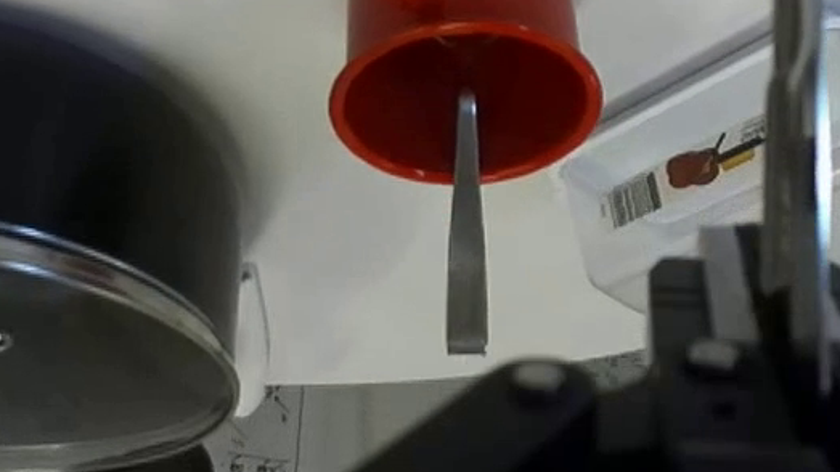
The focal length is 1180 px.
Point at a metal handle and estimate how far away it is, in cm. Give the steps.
Location: (466, 252)
Endpoints: (467, 98), (467, 354)
Size in pixels = 354 - 98 = 256 px
Real size ~ 9.2 cm
Depth = focal length * real size / size in pixels = 1180 * 9.2 / 256 = 42.4 cm
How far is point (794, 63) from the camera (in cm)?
14.0
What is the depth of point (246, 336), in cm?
66.8
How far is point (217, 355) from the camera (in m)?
0.45
